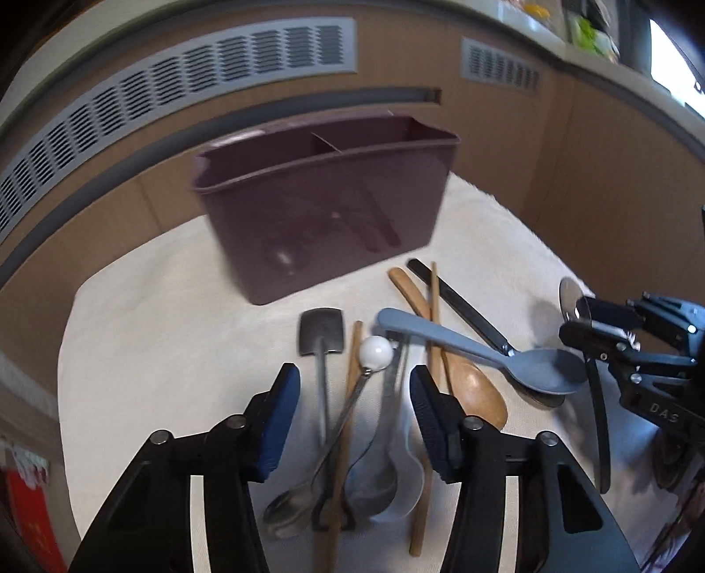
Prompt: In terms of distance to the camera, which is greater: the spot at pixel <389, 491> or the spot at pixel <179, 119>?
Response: The spot at pixel <179, 119>

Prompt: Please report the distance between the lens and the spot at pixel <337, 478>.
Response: 0.123 m

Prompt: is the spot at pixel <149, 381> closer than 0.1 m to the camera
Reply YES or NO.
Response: NO

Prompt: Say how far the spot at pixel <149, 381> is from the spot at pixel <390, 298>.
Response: 0.200 m

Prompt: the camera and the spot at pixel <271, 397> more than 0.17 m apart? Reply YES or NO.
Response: NO

